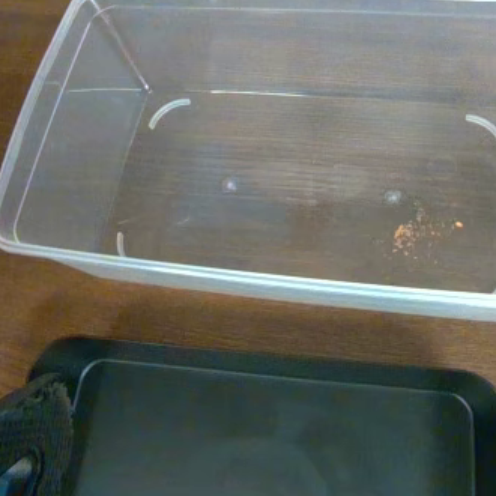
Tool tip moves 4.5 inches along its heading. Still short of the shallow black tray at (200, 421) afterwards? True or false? True.
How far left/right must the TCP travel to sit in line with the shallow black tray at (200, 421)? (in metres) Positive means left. +0.069
